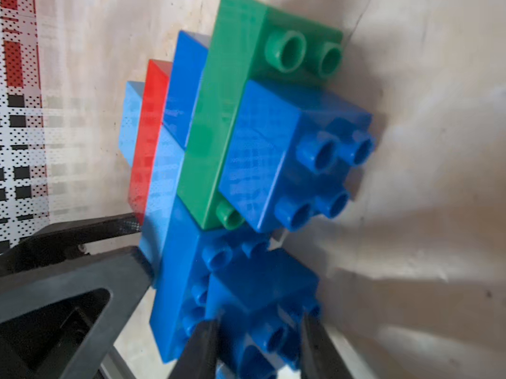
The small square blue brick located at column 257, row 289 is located 1.8 cm from the end effector's fingertips.
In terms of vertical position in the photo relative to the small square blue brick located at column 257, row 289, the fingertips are further down.
